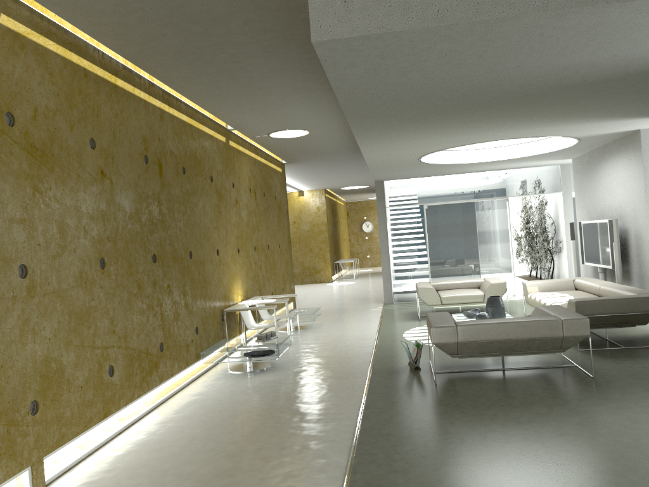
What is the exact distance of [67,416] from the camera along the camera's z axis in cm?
404

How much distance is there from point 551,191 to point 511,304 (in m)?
2.81

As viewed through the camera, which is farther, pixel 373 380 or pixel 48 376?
pixel 373 380

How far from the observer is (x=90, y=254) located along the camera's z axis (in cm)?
451

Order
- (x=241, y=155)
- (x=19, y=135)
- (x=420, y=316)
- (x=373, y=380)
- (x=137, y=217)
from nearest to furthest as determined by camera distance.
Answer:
(x=19, y=135), (x=137, y=217), (x=373, y=380), (x=241, y=155), (x=420, y=316)

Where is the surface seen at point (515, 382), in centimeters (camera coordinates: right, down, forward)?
(182, 133, 535)

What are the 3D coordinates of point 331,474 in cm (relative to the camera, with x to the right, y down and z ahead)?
(4, 148, 359)

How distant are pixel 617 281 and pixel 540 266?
4679 mm

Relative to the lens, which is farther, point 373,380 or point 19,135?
point 373,380

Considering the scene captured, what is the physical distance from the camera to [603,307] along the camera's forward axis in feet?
21.0

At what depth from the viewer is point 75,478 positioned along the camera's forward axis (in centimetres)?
386

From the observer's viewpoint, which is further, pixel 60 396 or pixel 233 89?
pixel 233 89

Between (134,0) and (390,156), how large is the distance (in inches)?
207

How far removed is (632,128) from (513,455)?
5.91 metres

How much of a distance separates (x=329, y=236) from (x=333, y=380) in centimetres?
1431

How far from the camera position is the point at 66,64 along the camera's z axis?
4.39 m

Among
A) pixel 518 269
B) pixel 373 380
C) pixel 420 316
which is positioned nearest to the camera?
pixel 373 380

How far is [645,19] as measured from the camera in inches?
137

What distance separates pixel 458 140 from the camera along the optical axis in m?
7.61

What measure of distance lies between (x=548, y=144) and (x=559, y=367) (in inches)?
198

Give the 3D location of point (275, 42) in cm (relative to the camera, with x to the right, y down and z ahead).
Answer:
(-44, -180, 504)

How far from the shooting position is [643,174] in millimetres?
7910

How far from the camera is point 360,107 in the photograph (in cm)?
523
